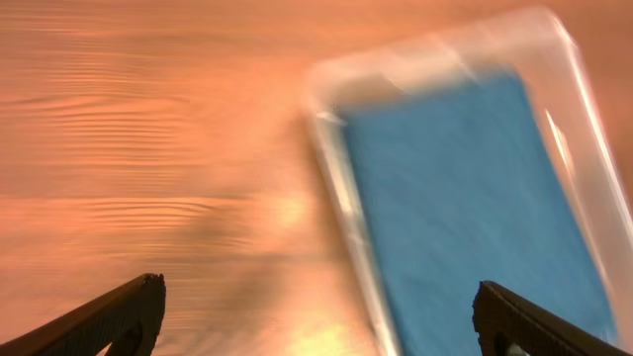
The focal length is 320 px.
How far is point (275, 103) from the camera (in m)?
0.413
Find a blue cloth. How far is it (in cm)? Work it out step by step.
Location: (471, 222)
Edges: (375, 253), (566, 201)
Size in pixels = sqrt((566 - 375)^2 + (253 - 201)^2) = 198 px
Physical size: about 20.9 cm
Distance = focal length * physical size / size in pixels = 320 * 20.9 / 198 = 33.8 cm
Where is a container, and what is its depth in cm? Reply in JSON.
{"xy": [521, 40], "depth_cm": 46.7}
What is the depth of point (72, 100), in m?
0.382
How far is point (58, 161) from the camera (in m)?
0.374
